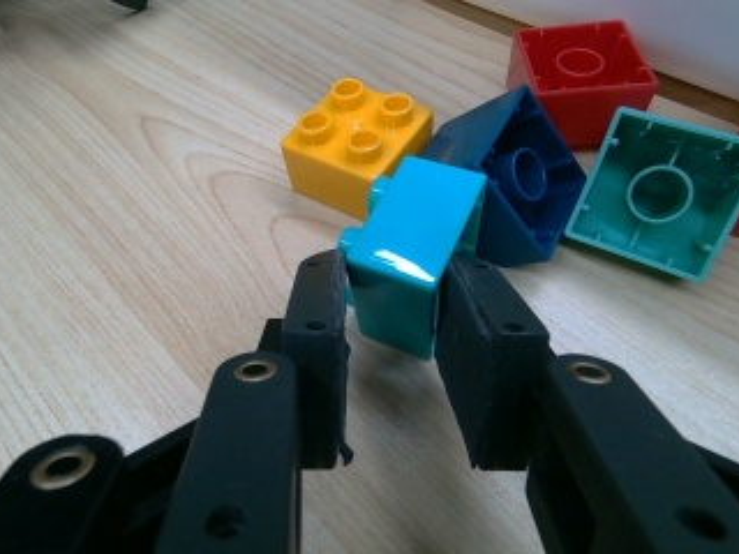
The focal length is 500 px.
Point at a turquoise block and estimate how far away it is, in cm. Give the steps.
Pixel: (677, 171)
Edge pixels: (644, 261), (694, 125)
Span in pixels = √((694 − 644)² + (261 − 125)²) = 145 px
Real span ≈ 3.3 cm
Depth = focal length × real span ÷ span in pixels = 500 × 3.3 ÷ 145 = 11.4 cm
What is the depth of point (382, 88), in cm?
17.7
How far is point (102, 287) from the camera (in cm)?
14.1
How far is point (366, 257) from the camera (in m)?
0.088
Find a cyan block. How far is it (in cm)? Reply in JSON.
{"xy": [419, 227], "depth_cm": 8.8}
